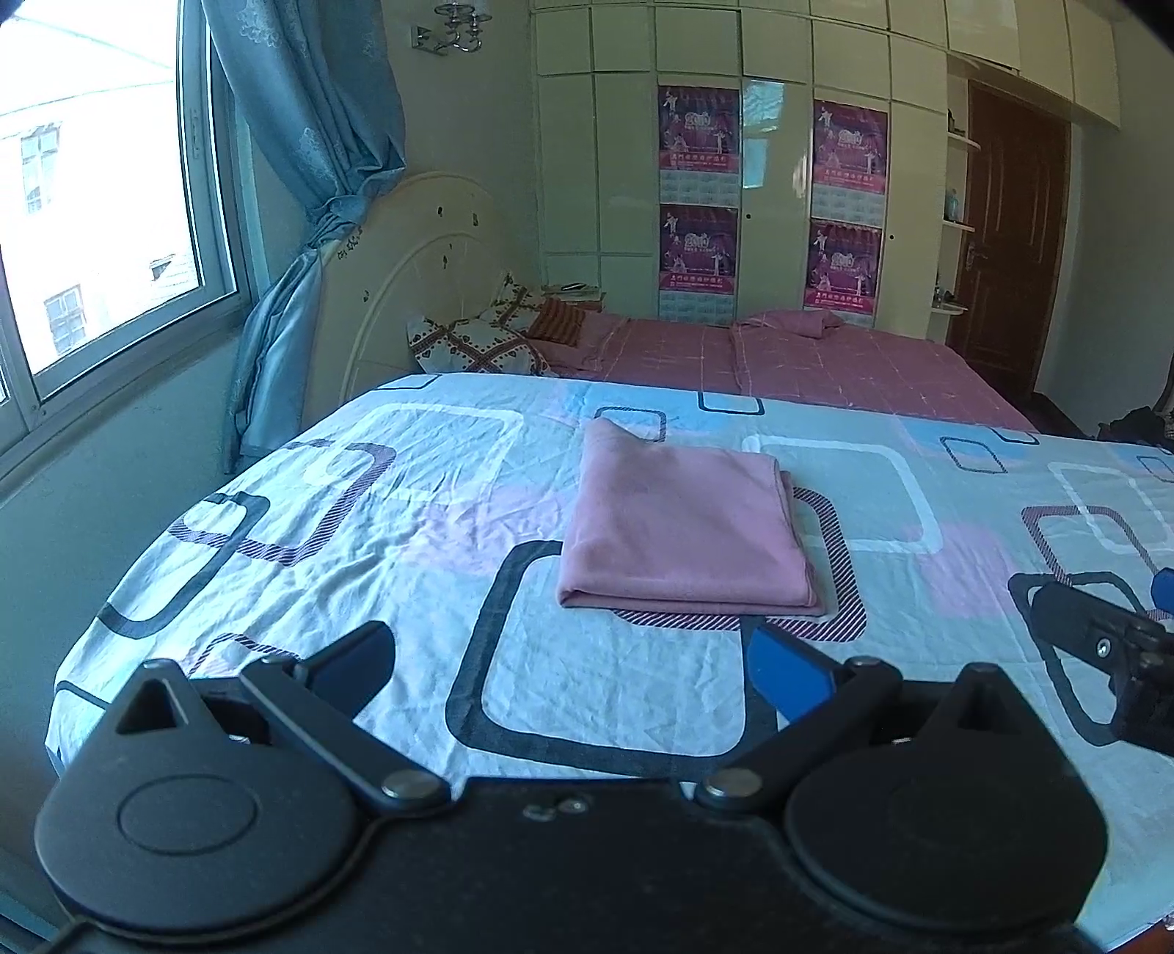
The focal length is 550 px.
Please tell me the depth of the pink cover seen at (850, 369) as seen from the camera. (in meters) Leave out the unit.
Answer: 1.634
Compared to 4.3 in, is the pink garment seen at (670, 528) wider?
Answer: Yes.
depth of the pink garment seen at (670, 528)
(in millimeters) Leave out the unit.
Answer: 526
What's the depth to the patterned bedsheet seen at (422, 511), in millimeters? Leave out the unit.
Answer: 604
